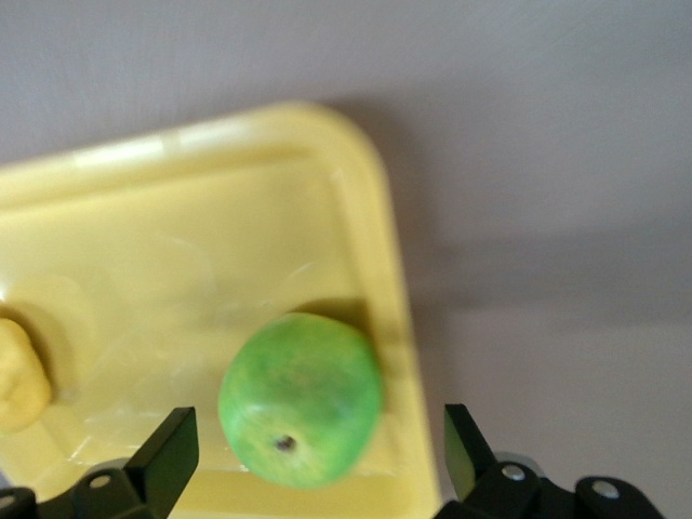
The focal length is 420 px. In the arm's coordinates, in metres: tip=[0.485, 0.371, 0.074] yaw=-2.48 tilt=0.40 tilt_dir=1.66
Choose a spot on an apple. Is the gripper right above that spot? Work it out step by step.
Apple: pixel (301, 401)
Going straight down, the gripper lands at: (336, 371)
Gap right in the picture ≈ -0.011 m
Gap up in the picture ≈ -0.005 m
Picture right, in the arm's axes = (cos(yaw), sin(yaw)) = (cos(-2.48), sin(-2.48)) = (-0.789, -0.614)
Picture up, in the arm's axes = (-sin(yaw), cos(yaw)) = (0.614, -0.789)
Move = gap right × picture right + gap up × picture up = -0.011 × (-0.789, -0.614) + (-0.005) × (0.614, -0.789) = (0.006, 0.011) m
New position = tip + move = (0.485, 0.371) + (0.006, 0.011) = (0.491, 0.382) m
Distance to move = √(0.006² + 0.011²) = 0.013 m
Lined up (within 0.02 m)? 0.013 < 0.02, so yes
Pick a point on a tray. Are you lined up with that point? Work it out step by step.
Tray: pixel (162, 249)
Going straight down, the gripper lands at: (336, 371)
Gap right in the picture ≈ -0.108 m
Gap up in the picture ≈ 0.032 m
Picture right, in the arm's axes = (cos(yaw), sin(yaw)) = (cos(-2.48), sin(-2.48)) = (-0.789, -0.614)
Picture up, in the arm's axes = (-sin(yaw), cos(yaw)) = (0.614, -0.789)
Move = gap right × picture right + gap up × picture up = -0.108 × (-0.789, -0.614) + 0.032 × (0.614, -0.789) = (0.105, 0.041) m
New position = tip + move = (0.485, 0.371) + (0.105, 0.041) = (0.590, 0.412) m
Distance to move = √(0.105² + 0.041²) = 0.113 m
Lined up (within 0.02 m)? 0.113 ≥ 0.02, so no
